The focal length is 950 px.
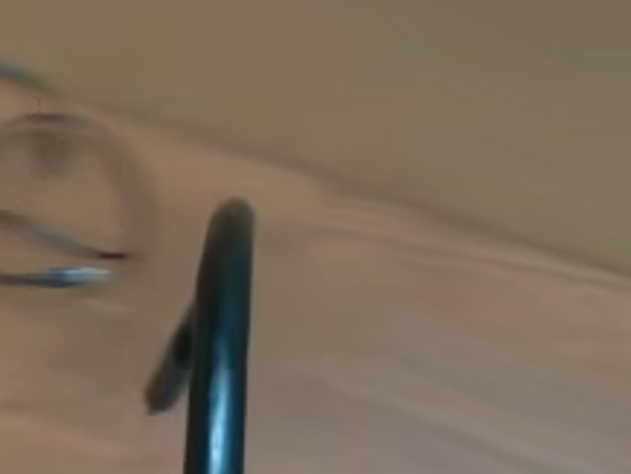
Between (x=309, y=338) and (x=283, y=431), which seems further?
(x=309, y=338)

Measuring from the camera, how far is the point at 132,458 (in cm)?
53.5

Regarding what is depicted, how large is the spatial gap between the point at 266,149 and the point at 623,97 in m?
0.245

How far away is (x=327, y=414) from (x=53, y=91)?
0.337 m

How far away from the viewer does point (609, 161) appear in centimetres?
61.2

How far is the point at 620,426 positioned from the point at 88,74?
0.440 m

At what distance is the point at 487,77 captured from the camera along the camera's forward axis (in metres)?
0.596

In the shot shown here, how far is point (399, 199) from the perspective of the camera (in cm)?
69.0

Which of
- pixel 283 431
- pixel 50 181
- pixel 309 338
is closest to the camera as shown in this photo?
pixel 283 431

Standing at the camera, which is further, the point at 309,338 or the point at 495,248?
the point at 495,248

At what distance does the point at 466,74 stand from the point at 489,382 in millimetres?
191

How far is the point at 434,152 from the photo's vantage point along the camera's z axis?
0.651 meters

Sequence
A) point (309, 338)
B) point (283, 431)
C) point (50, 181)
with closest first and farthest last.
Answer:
point (283, 431) < point (309, 338) < point (50, 181)

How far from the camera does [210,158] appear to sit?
0.699 m

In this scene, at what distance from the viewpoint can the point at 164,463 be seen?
0.535m

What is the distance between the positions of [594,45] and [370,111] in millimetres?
147

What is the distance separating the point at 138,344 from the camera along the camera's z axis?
586 millimetres

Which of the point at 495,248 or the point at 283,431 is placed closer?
the point at 283,431

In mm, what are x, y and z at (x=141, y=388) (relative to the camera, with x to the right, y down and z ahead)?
(-108, 92, 566)

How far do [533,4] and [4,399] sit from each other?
380 millimetres

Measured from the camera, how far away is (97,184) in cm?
66.8

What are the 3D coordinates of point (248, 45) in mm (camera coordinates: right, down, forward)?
(-46, -125, 636)

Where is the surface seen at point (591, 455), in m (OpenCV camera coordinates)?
(0.165, 0.133, 0.579)
